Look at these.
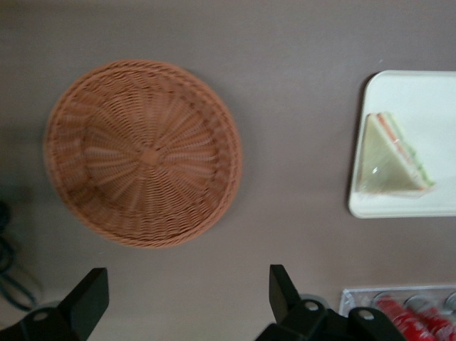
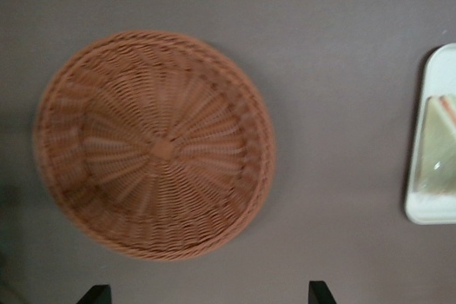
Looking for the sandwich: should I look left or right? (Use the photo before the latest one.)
Right
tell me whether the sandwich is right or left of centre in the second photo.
Right
